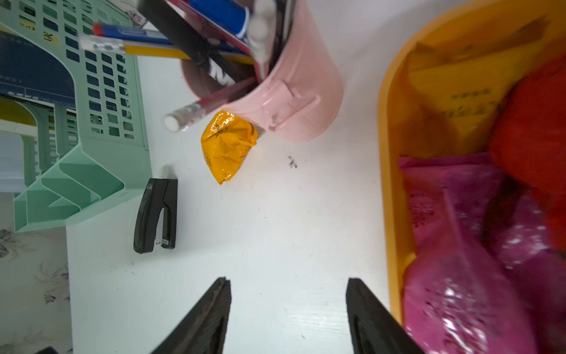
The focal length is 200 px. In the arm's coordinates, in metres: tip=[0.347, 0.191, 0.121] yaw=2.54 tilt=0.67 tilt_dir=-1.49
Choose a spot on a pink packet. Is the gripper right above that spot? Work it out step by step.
Pink packet: pixel (464, 312)
Going straight down, the gripper lands at: (336, 235)
Gap right in the picture: about 0.080 m
Gap up in the picture: about -0.013 m
Picture right, in the arm's axes = (cos(yaw), sin(yaw)) = (cos(2.54), sin(2.54)) = (-0.824, 0.566)
Picture up, in the arm's axes = (-sin(yaw), cos(yaw)) = (-0.566, -0.824)
Move = gap right * picture right + gap up * picture up = 0.080 * (-0.824, 0.566) + (-0.013) * (-0.566, -0.824) = (-0.059, 0.056) m
New position = tip + move = (0.347, 0.191) + (-0.059, 0.056) = (0.288, 0.247) m
Distance to move = sqrt((-0.059)^2 + 0.056^2) = 0.081 m
Lined up (within 0.02 m)? 0.081 >= 0.02, so no
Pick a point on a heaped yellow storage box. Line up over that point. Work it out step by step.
Heaped yellow storage box: pixel (486, 26)
Going straight down, the gripper lands at: (336, 235)
Gap right in the picture: about 0.096 m
Gap up in the picture: about 0.132 m
Picture right, in the arm's axes = (cos(yaw), sin(yaw)) = (cos(2.54), sin(2.54)) = (-0.824, 0.566)
Picture up, in the arm's axes = (-sin(yaw), cos(yaw)) = (-0.566, -0.824)
Move = gap right * picture right + gap up * picture up = 0.096 * (-0.824, 0.566) + 0.132 * (-0.566, -0.824) = (-0.154, -0.054) m
New position = tip + move = (0.347, 0.191) + (-0.154, -0.054) = (0.193, 0.137) m
Distance to move = sqrt((-0.154)^2 + (-0.054)^2) = 0.163 m
Already lined up (within 0.02 m)? 0.163 >= 0.02, so no
